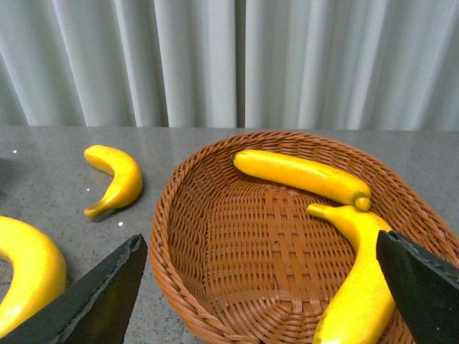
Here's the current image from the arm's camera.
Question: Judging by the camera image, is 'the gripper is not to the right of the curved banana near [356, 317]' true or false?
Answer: True.

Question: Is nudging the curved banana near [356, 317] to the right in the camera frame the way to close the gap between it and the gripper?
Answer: No.

